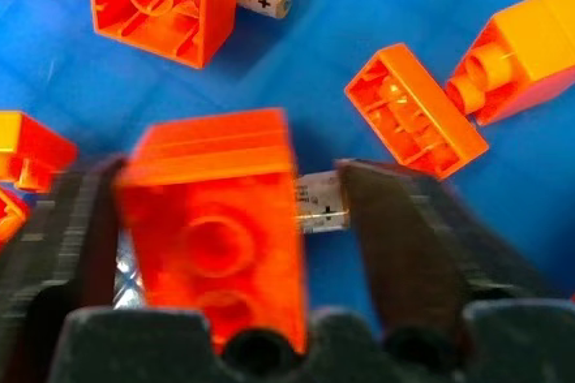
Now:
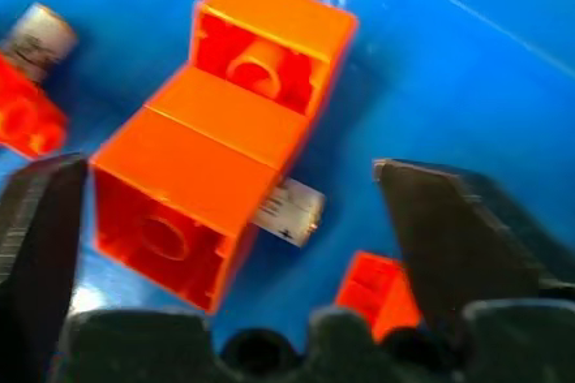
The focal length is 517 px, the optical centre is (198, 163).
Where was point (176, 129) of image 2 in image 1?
out of view
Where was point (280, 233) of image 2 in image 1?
[259, 4]
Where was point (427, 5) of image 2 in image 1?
out of view
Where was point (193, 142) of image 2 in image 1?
out of view
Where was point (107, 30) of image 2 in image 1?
out of view
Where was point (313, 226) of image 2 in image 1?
out of view
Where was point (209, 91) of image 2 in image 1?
out of view
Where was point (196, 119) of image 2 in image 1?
out of view
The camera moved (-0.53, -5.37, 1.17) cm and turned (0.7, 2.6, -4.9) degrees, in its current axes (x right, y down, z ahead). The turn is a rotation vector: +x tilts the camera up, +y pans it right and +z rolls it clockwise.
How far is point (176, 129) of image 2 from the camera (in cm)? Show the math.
In image 1: out of view, so can't triangulate
Estimated depth ≈ 10.6 cm
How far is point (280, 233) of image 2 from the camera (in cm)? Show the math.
In image 1: (259, 4)
Lens distortion: small
Corrected for the turn = (259, 4) rotated by (-0.7, -2.6, 4.9) degrees = (248, 16)
Shift in y = 16 - 233 = -217 px
Pixels from centre = 16 - 163 = -147 px
Depth = (focal length * move down - pixels from centre * move ahead) / shift = (517 * (-5.37) - (-147) * 1.17) / (-217) = (-2776.29 - (-171.99)) / (-217) = -2604.3 / (-217) = 12.0 cm
